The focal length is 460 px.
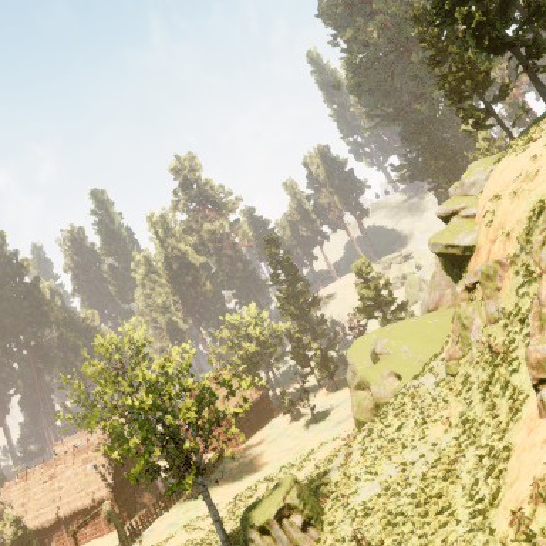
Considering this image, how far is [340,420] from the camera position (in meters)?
41.8

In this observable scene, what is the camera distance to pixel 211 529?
31.6m

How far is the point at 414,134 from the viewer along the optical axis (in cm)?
7341

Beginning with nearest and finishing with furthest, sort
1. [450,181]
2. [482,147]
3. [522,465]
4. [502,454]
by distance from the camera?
[522,465] → [502,454] → [482,147] → [450,181]

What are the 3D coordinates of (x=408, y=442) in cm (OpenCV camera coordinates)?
(579, 721, 2166)

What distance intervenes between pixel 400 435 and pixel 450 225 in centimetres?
1050

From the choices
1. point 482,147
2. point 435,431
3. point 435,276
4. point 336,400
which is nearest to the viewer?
point 435,431

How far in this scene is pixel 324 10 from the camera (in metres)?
73.3

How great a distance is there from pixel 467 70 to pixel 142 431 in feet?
117

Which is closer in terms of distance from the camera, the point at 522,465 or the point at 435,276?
the point at 522,465

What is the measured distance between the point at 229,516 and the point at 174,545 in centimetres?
433

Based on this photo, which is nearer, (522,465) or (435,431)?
(522,465)

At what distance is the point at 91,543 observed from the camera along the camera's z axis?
44.4m

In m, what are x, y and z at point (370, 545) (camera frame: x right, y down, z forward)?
(3.22, 9.22, 17.40)

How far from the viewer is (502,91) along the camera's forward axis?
37493 mm

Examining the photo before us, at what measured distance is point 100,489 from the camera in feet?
149

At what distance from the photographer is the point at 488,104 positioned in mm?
38205

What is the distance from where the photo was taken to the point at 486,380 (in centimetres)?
1844

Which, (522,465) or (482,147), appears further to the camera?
(482,147)

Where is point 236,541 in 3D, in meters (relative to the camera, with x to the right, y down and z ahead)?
(-2.24, 14.71, 27.38)

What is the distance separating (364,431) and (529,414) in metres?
12.8

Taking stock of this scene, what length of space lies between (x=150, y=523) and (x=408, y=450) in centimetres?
2699

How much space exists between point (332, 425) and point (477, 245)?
80.1ft
